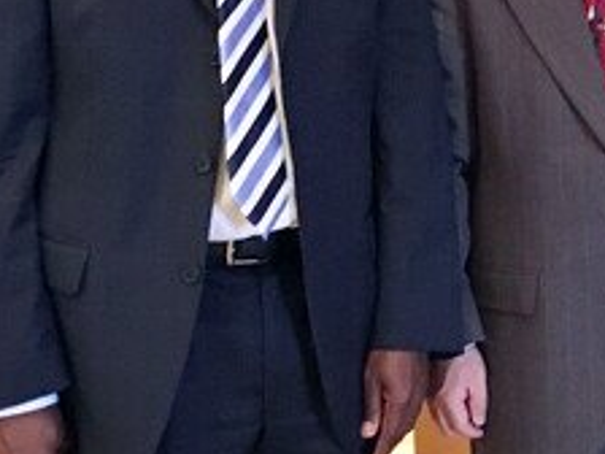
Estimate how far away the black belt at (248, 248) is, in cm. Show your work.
Edge pixels: (207, 262), (300, 244)
Actual size ≈ 10.0 cm
Apparent size = √((300 - 207)² + (262 - 244)²) = 95 px
Focal length ≈ 2090 px
Distance from the camera = focal length · actual size / apparent size = 2090 · 10.0 / 95 = 220.0 cm
